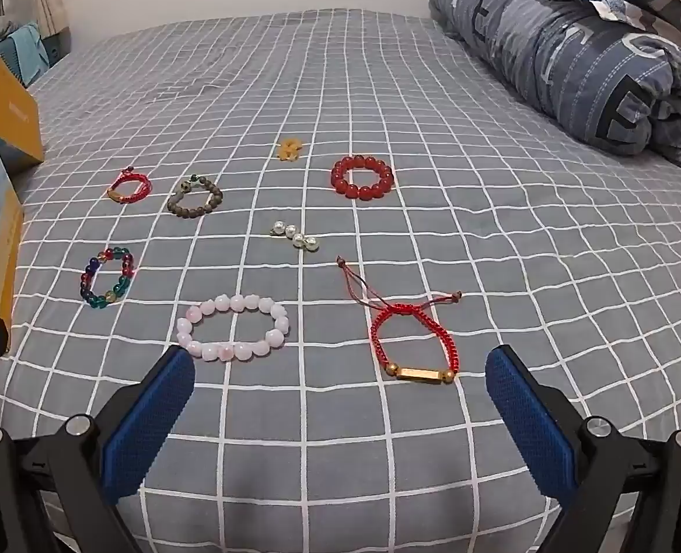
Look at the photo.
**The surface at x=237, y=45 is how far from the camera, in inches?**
33.1

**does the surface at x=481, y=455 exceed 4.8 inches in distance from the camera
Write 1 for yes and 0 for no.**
1

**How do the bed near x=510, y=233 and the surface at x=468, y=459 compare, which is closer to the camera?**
surface at x=468, y=459

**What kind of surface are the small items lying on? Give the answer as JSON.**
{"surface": "grey fabric sheet with a white grid pattern"}

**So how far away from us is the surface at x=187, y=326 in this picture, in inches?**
9.6

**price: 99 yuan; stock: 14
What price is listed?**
99 yuan

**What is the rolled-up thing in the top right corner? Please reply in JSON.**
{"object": "rolled or folded patterned bedding"}

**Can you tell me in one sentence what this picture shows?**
Several beaded and braided bracelets, along with a couple of small accessories, are spread out on a grey checked sheet in front of a robot gripper with blue-padded fingers.

